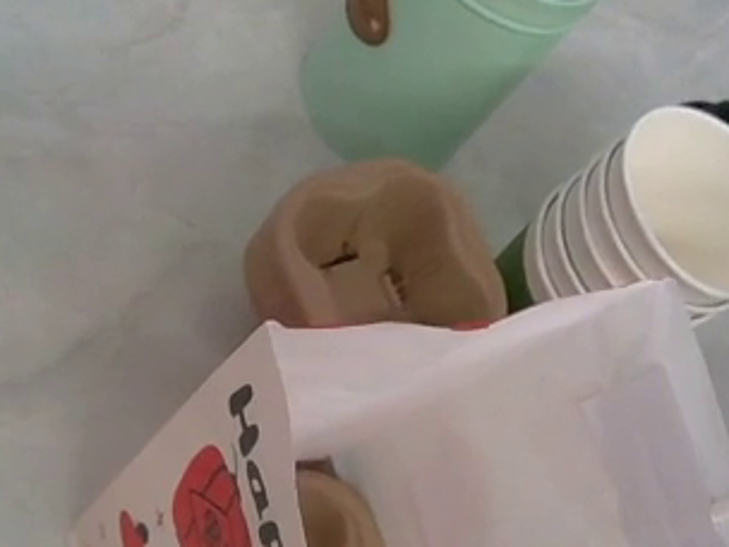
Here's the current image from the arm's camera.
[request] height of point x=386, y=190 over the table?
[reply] 8.5 cm
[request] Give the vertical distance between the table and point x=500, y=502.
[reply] 16.0 cm
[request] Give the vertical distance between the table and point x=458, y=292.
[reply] 7.8 cm
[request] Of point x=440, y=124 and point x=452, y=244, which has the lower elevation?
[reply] point x=440, y=124
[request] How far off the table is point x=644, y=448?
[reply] 23.3 cm
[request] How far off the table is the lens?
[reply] 42.9 cm
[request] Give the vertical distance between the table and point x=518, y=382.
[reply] 19.2 cm
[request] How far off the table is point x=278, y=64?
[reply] 0.0 cm
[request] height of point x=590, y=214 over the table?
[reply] 14.8 cm
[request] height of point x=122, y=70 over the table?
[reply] 0.0 cm
